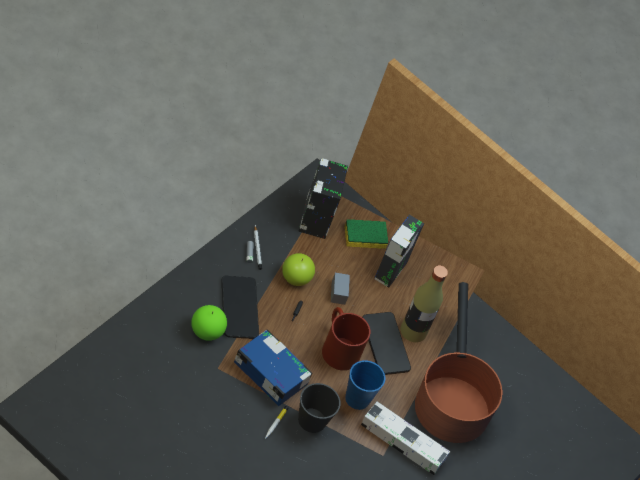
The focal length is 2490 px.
the spot at pixel (x=363, y=424) ↔ the phone at (x=387, y=343) distance (metres) = 0.22
range to the phone at (x=387, y=343) (metres) = 5.38
sensor-to-cup at (x=364, y=384) distance (metres) = 5.29
the spot at pixel (x=353, y=324) distance from lens (metres) = 5.32
